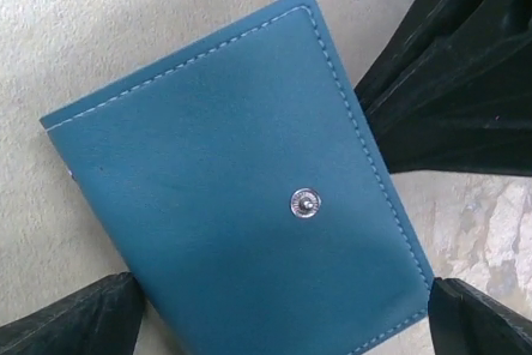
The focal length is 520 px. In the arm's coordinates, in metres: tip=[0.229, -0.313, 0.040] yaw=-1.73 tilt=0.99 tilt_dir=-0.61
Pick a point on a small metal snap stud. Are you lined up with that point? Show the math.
Small metal snap stud: pixel (304, 204)
Where the gripper would land if lowered straight down: (283, 286)
Gap right in the picture ≈ 0.001 m
Gap up in the picture ≈ 0.024 m
Picture right, in the arm's axes = (cos(yaw), sin(yaw)) = (cos(-1.73), sin(-1.73)) = (-0.159, -0.987)
Picture up, in the arm's axes = (-sin(yaw), cos(yaw)) = (0.987, -0.159)
Move = gap right × picture right + gap up × picture up = 0.001 × (-0.159, -0.987) + 0.024 × (0.987, -0.159) = (0.024, -0.005) m
Target = tip + move = (0.229, -0.313) + (0.024, -0.005) = (0.253, -0.318) m
Length of the move = √(0.024² + (-0.005)²) = 0.025 m
Lined up (within 0.02 m)? 0.025 ≥ 0.02, so no
